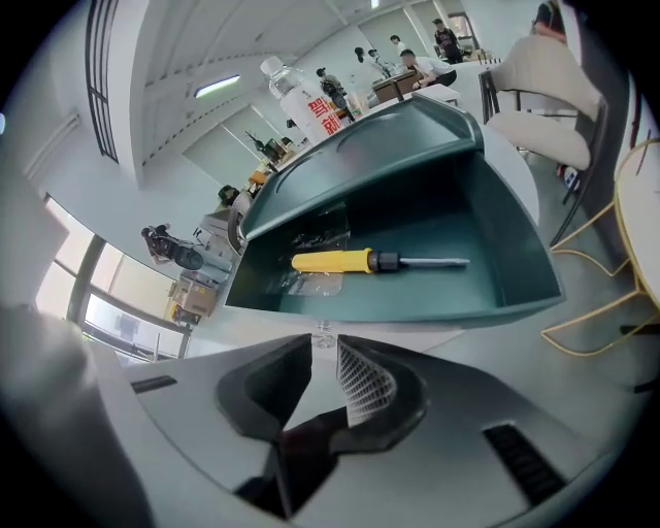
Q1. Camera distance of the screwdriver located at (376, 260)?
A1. 12.0 centimetres

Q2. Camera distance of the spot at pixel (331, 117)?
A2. 19.1 centimetres

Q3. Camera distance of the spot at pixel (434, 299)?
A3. 9.5 centimetres

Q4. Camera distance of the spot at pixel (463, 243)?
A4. 9.8 centimetres

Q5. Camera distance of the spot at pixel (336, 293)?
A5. 14.3 centimetres

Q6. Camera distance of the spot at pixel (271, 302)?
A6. 18.8 centimetres

